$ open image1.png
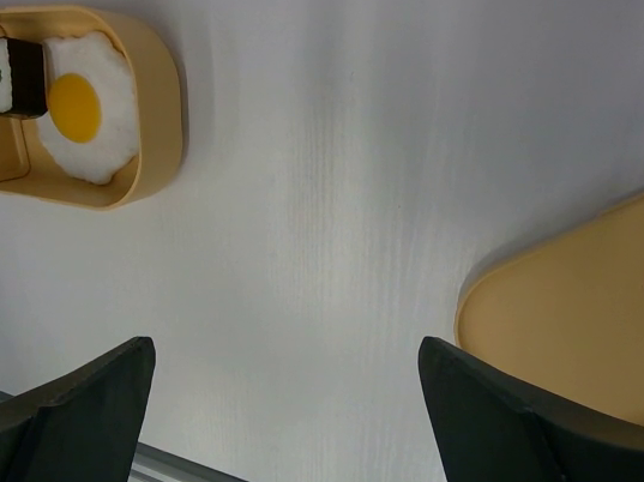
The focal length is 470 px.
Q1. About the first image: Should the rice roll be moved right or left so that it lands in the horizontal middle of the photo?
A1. right

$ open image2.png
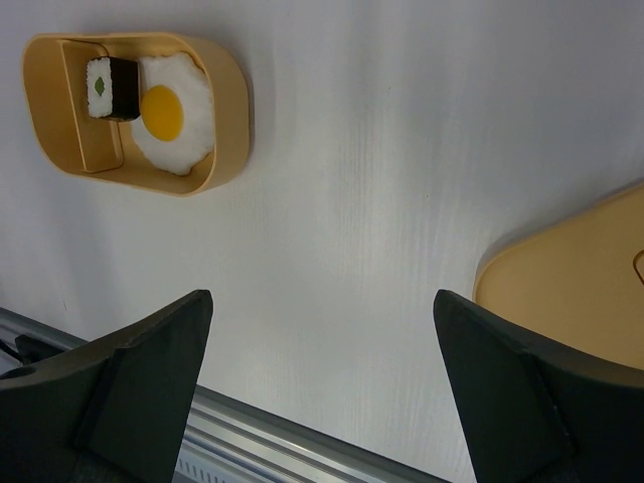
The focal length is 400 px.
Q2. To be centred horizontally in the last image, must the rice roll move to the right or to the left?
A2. right

